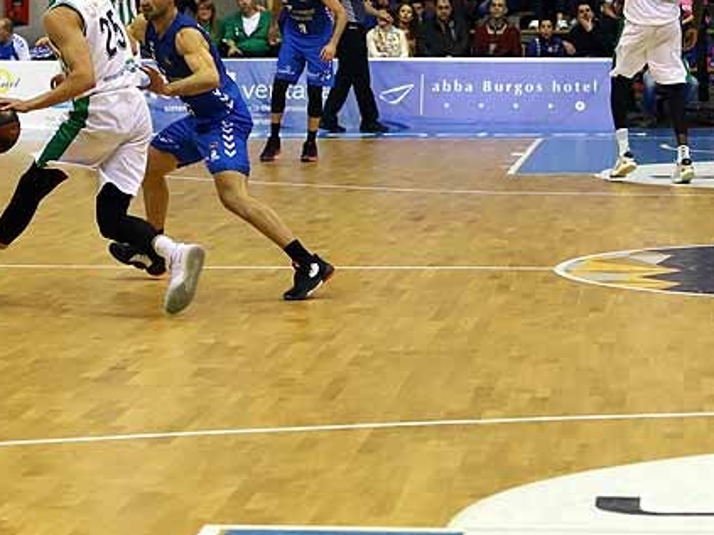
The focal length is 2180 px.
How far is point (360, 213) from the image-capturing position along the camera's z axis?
1475 centimetres

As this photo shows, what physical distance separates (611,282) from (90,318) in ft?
8.98

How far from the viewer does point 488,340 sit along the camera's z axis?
9.34 meters

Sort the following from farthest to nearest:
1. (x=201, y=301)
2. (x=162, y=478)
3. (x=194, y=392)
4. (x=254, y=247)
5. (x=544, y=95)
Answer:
(x=544, y=95), (x=254, y=247), (x=201, y=301), (x=194, y=392), (x=162, y=478)

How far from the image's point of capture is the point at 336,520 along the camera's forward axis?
19.7 ft

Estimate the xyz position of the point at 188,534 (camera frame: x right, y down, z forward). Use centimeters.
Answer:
(-45, 72, 588)

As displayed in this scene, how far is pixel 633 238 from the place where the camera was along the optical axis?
13.0m

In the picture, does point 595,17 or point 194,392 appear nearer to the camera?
point 194,392

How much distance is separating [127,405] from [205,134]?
2850mm

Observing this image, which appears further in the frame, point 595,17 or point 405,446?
point 595,17

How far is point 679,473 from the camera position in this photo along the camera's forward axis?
6537 millimetres

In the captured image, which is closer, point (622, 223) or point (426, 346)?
point (426, 346)

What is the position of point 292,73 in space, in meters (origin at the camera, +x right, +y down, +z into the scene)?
(-0.57, -1.72, 19.29)

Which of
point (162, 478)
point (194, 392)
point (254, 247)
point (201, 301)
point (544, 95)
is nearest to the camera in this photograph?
point (162, 478)

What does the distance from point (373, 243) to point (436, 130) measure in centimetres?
1122

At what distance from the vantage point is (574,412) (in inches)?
300

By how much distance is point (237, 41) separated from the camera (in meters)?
25.3

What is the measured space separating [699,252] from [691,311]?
2181 millimetres

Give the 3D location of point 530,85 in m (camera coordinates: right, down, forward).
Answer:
(1.93, -2.03, 24.30)

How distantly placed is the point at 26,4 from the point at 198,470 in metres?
22.6

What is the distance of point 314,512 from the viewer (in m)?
6.11

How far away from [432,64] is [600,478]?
59.4 feet

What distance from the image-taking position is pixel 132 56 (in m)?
10.6
